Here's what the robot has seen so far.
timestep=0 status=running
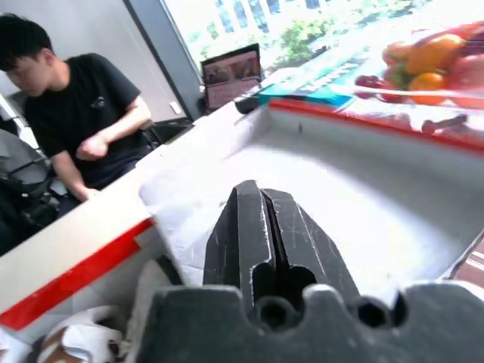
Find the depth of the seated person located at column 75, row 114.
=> 1031 mm.
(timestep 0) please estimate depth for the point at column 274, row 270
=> 64 mm.
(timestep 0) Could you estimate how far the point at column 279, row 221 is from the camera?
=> 73 mm.
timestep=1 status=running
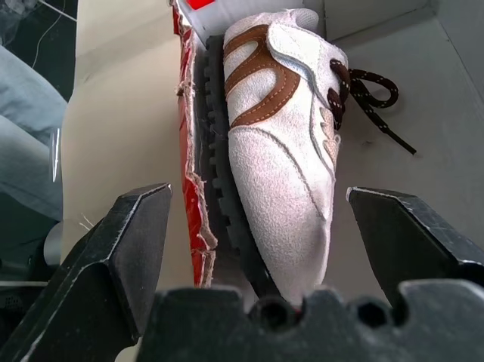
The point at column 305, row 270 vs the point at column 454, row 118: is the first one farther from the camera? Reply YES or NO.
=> NO.
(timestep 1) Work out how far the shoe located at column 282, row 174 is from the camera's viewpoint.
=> 114 mm.
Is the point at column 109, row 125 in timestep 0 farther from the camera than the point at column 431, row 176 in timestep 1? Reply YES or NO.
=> YES.
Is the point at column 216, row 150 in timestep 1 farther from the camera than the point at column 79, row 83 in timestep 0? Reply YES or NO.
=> NO.
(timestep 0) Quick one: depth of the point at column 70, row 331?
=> 210 mm.
